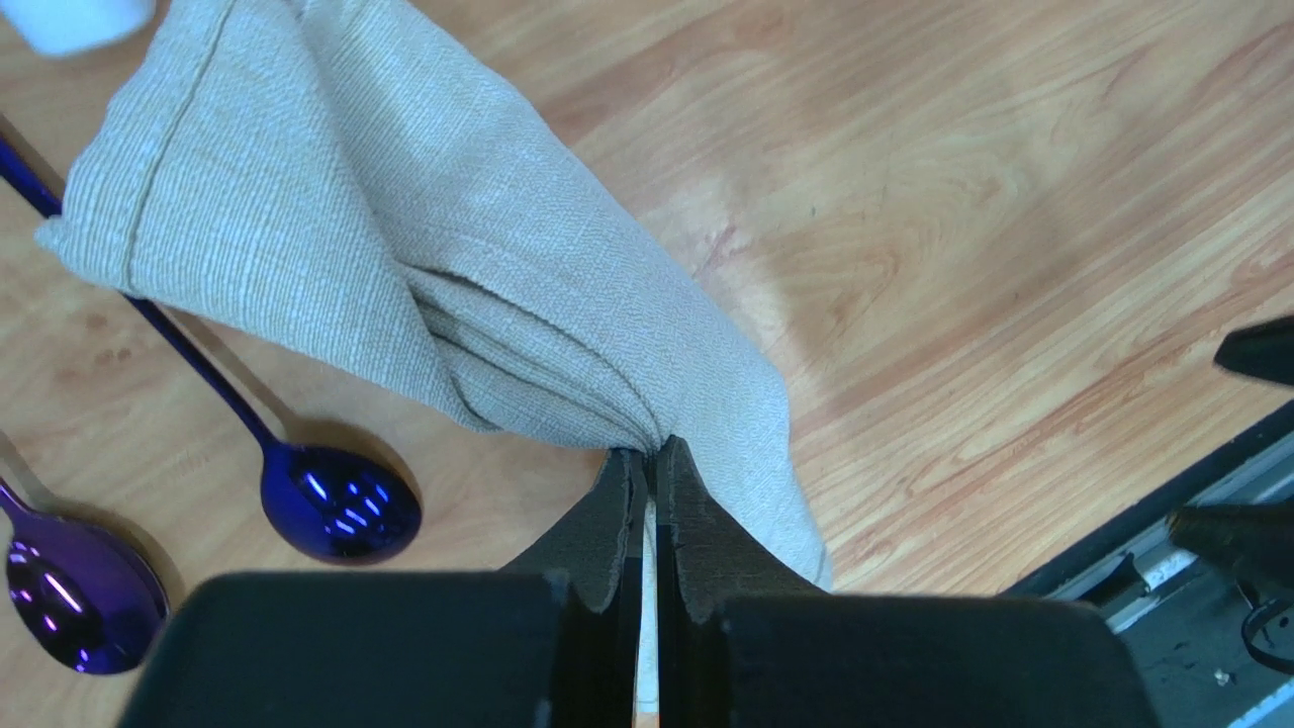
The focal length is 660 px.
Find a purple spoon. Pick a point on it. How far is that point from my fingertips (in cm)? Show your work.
Where the fingertips would meet: at (653, 454), depth ≈ 14.9 cm
Purple spoon: at (87, 595), depth ≈ 20.0 cm
Forward = object depth − fingertip depth = 20.0 − 14.9 = 5.1 cm
Right of the fingertips ≈ -17.5 cm
Down from the fingertips ≈ 5.0 cm
Straight-line distance = √(forward² + right² + down²) = √(5.1² + (-17.5)² + 5.0²) = 18.9 cm
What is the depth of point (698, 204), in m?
0.227
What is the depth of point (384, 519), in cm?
21.6
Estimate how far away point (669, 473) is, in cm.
11.7
